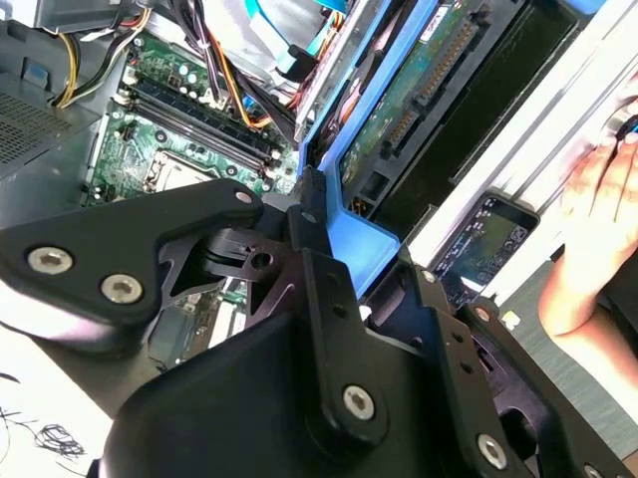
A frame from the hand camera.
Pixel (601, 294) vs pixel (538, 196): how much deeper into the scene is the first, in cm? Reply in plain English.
Subtracting the depth of pixel (538, 196) from that of pixel (601, 294) gives 13.6cm.
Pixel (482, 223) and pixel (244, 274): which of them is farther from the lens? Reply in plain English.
From the camera's viewpoint, the farther of pixel (482, 223) and pixel (244, 274) is pixel (482, 223).
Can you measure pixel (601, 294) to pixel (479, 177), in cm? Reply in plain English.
The distance of pixel (601, 294) from pixel (479, 177) is about 32.4cm.
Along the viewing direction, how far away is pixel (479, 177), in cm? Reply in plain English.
The picture puts pixel (479, 177) at a depth of 43.3cm.
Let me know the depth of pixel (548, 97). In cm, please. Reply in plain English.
The distance from the camera to pixel (548, 97) comes out to 39.0cm.
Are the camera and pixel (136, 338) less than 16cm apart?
yes
